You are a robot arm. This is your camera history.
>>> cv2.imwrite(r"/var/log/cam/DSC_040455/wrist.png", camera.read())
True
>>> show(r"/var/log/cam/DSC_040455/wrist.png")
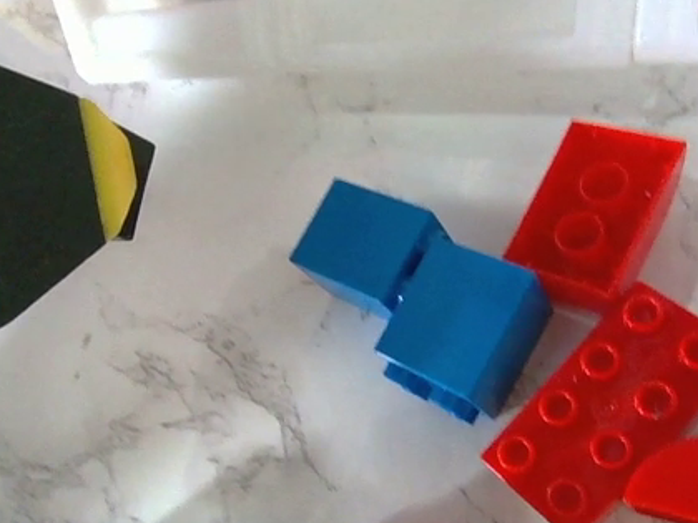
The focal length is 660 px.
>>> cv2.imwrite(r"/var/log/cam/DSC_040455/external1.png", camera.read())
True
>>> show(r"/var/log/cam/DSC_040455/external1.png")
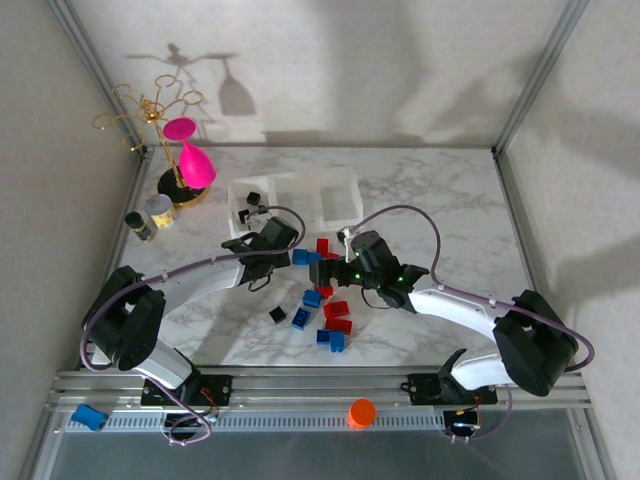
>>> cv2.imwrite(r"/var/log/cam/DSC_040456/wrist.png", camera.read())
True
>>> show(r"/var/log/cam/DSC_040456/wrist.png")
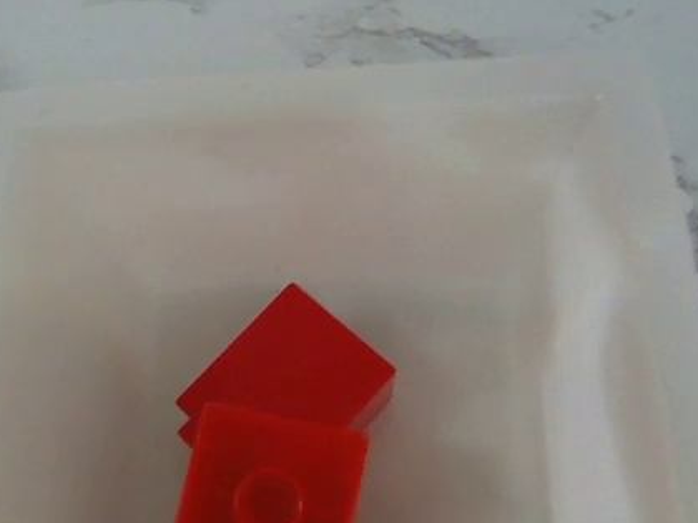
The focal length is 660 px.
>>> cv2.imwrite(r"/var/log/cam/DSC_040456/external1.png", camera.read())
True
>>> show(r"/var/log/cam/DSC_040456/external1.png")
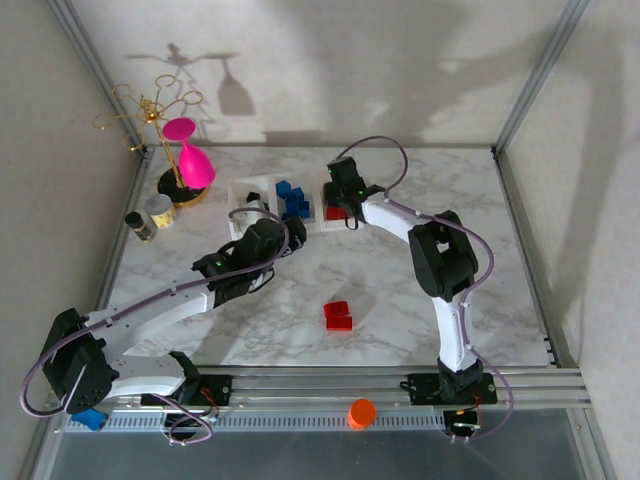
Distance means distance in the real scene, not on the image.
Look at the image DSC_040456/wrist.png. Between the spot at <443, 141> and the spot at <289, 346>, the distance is 5.4 centimetres.
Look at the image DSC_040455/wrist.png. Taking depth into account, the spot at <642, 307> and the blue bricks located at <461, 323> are 4.5 centimetres apart.
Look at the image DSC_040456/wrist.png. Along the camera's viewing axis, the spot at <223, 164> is 12.5 centimetres out.
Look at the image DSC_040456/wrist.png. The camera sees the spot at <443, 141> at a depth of 12.5 centimetres.
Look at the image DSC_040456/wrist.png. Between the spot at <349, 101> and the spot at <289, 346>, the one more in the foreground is the spot at <349, 101>.
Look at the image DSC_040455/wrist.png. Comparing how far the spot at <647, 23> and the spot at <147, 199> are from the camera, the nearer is the spot at <647, 23>.
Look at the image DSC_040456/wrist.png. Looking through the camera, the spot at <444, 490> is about 16.2 centimetres away.
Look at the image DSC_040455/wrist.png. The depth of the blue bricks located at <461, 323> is 17.9 centimetres.
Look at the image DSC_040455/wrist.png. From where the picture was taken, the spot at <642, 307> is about 17.1 centimetres away.
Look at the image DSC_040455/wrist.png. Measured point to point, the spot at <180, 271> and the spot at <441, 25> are 14.1 centimetres apart.
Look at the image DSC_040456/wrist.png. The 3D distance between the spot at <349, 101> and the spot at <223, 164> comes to 2.7 centimetres.
